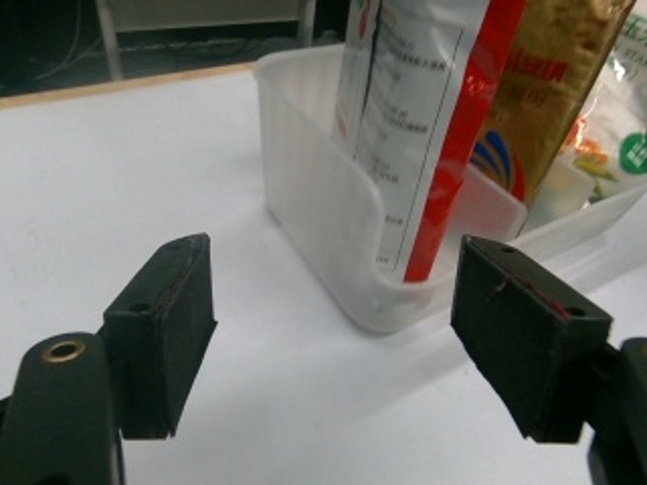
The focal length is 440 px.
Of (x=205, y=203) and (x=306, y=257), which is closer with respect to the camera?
(x=306, y=257)

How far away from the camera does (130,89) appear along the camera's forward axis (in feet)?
1.227

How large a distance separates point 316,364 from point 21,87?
5.684ft

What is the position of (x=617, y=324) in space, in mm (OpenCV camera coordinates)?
(166, 46, 260)

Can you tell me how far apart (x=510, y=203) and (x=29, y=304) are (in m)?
0.248

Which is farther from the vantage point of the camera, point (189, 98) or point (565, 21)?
point (189, 98)

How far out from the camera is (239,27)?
6.538ft

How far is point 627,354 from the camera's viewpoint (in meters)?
0.066

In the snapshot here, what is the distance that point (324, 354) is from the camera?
0.718 feet

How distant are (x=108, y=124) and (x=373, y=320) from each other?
0.259 metres

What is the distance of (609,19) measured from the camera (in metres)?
0.219

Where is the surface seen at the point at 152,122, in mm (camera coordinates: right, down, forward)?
(-136, -96, 340)

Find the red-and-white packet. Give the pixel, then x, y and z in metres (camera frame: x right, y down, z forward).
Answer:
[413,112], at (0.031, -0.045, 0.155)

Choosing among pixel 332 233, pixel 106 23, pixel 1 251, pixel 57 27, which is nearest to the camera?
pixel 332 233

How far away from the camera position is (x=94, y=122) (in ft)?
1.081

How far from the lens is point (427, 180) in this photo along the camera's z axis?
0.170 metres

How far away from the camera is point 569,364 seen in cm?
7.1

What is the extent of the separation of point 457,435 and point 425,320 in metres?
0.061
